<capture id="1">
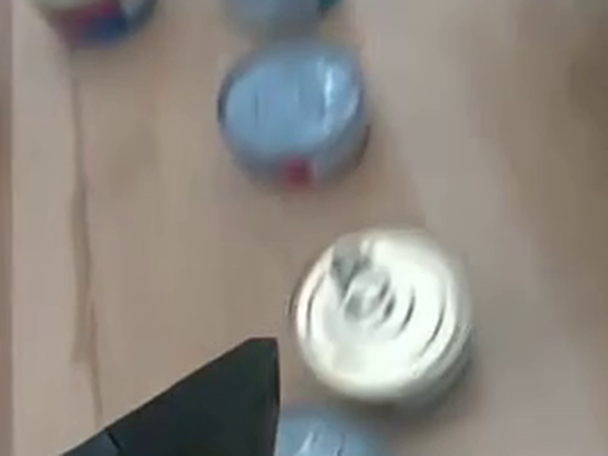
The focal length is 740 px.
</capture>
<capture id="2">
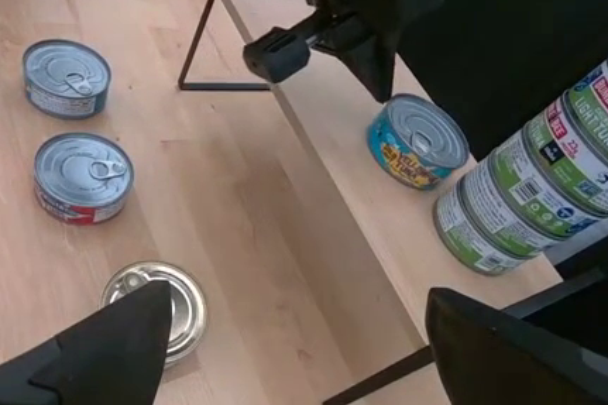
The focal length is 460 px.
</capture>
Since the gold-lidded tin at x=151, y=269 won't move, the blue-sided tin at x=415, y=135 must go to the left in the image to meet it.
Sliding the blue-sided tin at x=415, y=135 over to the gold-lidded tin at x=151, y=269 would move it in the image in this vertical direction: down.
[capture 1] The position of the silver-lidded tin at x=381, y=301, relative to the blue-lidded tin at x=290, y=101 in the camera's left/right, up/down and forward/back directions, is 5 cm right, 11 cm down and 8 cm back.
